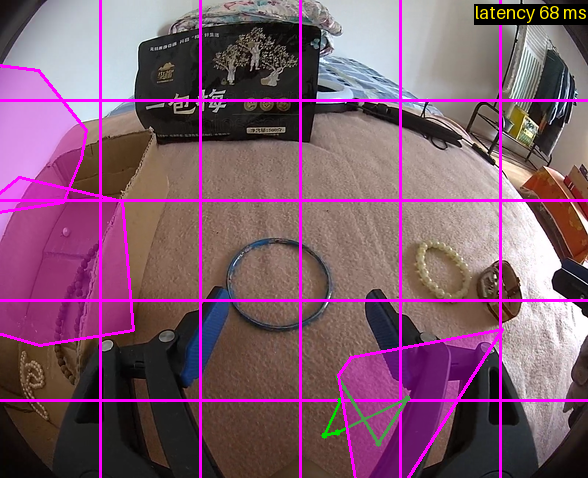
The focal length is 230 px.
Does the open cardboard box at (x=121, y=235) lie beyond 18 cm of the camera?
No
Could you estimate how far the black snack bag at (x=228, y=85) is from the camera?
Approx. 21.9 cm
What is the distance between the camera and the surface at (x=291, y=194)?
Approx. 20.4 cm
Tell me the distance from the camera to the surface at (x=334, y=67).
Approx. 76.9 cm
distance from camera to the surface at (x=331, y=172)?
Approx. 23.1 cm
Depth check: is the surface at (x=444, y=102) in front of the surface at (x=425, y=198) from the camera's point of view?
No
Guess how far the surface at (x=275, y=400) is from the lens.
Approx. 10.0 cm
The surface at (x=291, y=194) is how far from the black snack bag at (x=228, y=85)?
Approx. 15.9 cm
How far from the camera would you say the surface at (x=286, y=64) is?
Approx. 20.8 cm
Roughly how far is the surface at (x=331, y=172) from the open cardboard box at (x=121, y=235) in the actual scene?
Approx. 20.0 cm
